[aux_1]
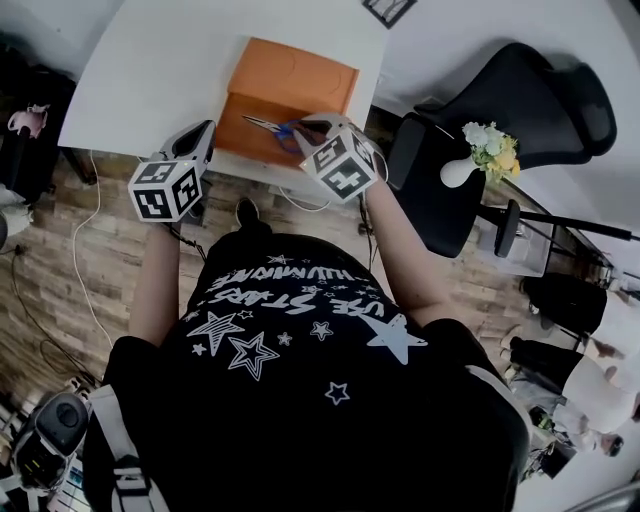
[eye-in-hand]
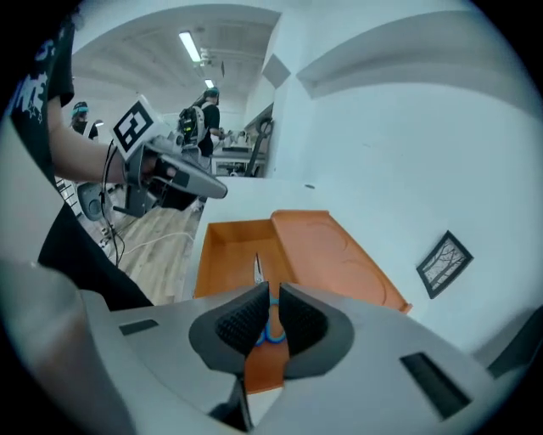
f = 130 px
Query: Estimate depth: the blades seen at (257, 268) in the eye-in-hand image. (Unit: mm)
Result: 270 millimeters.
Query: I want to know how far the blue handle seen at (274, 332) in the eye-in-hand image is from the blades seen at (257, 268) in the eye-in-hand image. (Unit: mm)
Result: 131 millimeters.
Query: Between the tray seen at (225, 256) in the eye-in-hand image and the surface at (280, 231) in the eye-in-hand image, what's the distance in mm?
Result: 142 millimeters.
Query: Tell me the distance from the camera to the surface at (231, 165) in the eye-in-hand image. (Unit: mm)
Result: 1975 millimeters.
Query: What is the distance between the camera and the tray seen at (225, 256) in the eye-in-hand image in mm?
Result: 283 millimeters.
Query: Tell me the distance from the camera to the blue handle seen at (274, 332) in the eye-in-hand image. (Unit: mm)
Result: 168 millimeters.
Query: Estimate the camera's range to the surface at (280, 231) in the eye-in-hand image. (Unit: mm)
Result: 260 millimeters.
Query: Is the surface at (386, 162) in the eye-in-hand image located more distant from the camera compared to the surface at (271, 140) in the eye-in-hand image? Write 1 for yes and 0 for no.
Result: 0
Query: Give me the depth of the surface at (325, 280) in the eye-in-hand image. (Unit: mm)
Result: 177 millimeters.
